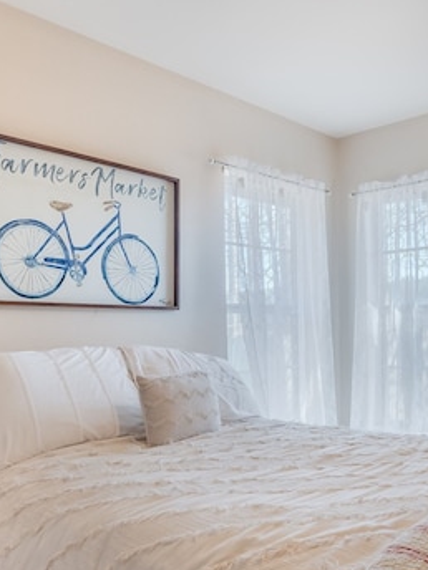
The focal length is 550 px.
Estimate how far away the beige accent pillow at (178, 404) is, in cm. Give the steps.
Endpoints: (142, 412), (218, 400)
True span ≈ 29.3 cm
Span in the image = √((218 − 142)² + (412 − 400)²) = 77 px
Distance from the camera = focal length × true span ÷ span in the image = 550 × 29.3 ÷ 77 = 209.3 cm
